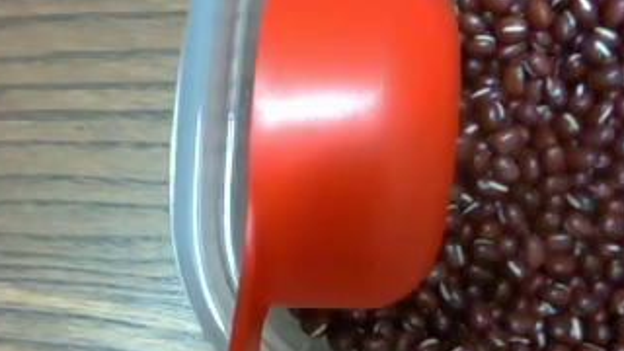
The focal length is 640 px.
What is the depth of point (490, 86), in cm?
15.3
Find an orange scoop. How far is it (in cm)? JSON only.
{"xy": [357, 59], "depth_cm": 8.9}
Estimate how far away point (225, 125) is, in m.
0.108
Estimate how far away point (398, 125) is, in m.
0.089
